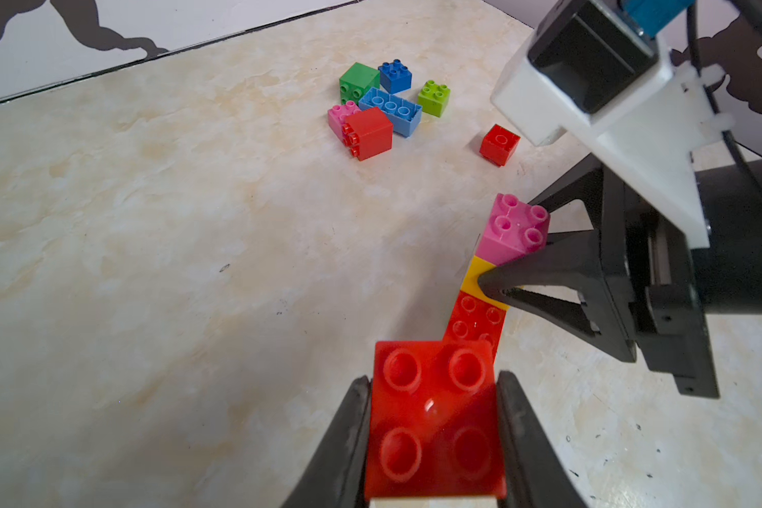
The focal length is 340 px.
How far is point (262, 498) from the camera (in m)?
0.19
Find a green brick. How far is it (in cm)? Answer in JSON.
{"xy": [358, 79], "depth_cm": 38.5}
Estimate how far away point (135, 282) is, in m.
0.25
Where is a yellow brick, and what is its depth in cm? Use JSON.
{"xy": [473, 275], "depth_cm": 20.0}
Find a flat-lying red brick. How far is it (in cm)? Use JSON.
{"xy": [474, 327], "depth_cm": 20.3}
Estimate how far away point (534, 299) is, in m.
0.19
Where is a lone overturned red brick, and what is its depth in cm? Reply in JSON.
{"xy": [500, 145], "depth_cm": 36.6}
